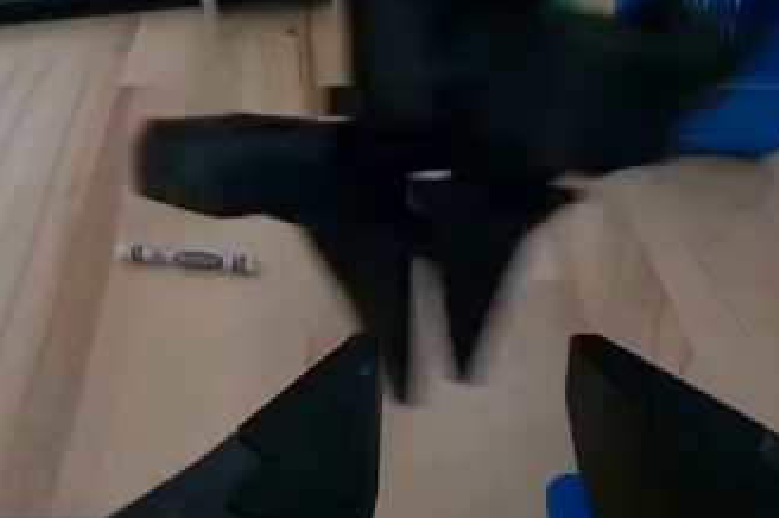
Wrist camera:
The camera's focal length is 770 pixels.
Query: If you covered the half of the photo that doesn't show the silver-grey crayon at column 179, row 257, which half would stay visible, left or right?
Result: Left
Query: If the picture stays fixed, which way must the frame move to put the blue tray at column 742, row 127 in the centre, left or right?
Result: Right
